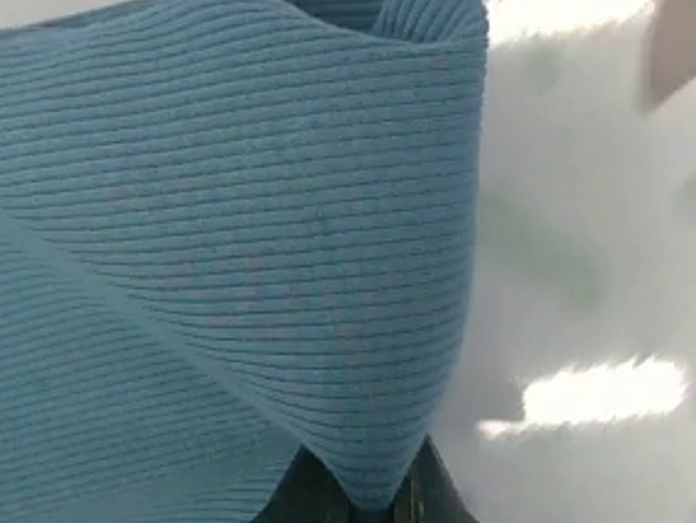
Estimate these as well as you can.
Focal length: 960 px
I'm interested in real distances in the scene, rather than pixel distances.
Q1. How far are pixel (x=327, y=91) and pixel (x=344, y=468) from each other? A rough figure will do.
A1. 5 centimeters or so.

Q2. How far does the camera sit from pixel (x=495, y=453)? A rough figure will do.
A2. 18 centimeters from the camera.

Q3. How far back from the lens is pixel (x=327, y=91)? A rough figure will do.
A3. 12 centimeters or so.

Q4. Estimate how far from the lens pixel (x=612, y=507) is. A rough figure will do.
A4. I'd say 18 centimeters.

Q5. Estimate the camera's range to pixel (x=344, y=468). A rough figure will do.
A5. Depth: 12 centimeters.

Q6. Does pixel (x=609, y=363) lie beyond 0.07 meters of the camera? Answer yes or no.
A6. yes

